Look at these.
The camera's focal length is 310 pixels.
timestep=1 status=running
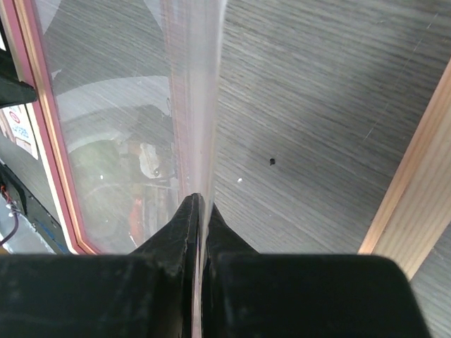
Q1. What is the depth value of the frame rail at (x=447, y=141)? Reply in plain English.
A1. I'd say 10.8 centimetres.

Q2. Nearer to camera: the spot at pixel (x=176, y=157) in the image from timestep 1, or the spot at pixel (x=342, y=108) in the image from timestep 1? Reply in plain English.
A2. The spot at pixel (x=342, y=108) in the image from timestep 1.

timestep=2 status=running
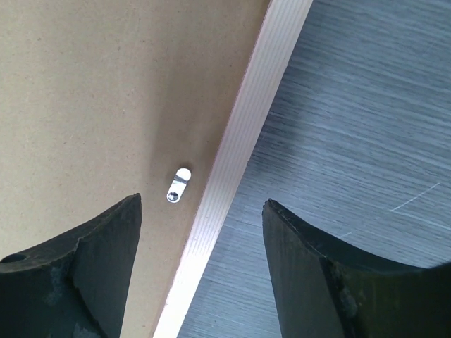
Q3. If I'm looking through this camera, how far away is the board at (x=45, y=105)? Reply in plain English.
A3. Its depth is about 16.0 centimetres.

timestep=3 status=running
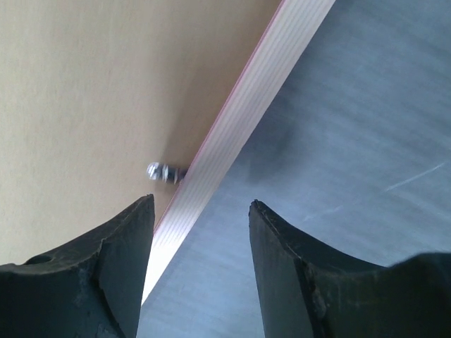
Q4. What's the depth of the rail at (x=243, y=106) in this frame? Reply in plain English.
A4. Its depth is about 13.3 centimetres.

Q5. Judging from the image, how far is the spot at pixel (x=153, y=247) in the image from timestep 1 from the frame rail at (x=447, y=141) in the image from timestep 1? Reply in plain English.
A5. ~10.3 centimetres

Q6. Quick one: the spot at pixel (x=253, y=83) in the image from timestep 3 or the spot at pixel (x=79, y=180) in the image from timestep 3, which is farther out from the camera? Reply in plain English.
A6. Looks like the spot at pixel (x=79, y=180) in the image from timestep 3.

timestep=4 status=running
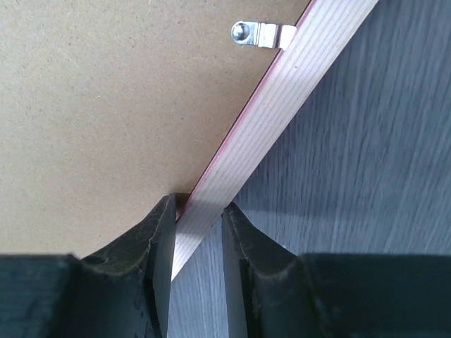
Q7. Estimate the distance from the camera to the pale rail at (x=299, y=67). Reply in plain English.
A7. About 10.6 centimetres from the camera.

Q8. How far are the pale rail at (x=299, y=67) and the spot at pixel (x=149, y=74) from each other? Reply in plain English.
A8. Around 6.1 centimetres.

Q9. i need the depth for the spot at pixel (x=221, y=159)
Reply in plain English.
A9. Maybe 12.4 centimetres.

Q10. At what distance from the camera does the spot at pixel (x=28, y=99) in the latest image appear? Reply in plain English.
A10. Depth: 13.6 centimetres.

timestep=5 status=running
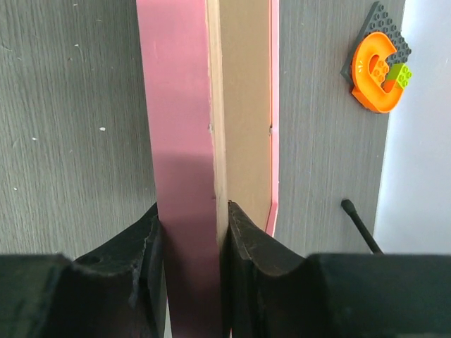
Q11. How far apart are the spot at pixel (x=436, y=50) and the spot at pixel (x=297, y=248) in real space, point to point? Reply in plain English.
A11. Roughly 40.3 centimetres in a straight line.

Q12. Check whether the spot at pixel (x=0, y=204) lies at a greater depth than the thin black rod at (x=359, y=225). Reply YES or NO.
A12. NO

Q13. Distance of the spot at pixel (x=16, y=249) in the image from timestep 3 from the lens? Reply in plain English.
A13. The depth is 19.9 centimetres.

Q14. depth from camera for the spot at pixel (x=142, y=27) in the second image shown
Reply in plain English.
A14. 14.3 centimetres or so.

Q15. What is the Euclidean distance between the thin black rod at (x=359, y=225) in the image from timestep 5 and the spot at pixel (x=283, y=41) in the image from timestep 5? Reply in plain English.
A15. The distance is about 32.2 centimetres.

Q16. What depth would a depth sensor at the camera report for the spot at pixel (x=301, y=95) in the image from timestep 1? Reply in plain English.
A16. The camera is 13.6 centimetres from the spot at pixel (x=301, y=95) in the image from timestep 1.

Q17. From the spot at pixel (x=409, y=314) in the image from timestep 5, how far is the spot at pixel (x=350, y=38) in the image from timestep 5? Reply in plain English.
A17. About 52.5 centimetres, straight-line.

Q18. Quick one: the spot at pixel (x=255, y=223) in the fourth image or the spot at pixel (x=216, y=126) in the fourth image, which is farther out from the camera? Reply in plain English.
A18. The spot at pixel (x=255, y=223) in the fourth image is more distant.

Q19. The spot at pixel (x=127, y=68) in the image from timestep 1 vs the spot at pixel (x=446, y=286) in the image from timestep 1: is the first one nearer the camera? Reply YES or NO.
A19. NO

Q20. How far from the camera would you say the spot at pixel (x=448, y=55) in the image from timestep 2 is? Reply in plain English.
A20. Around 14.4 centimetres.

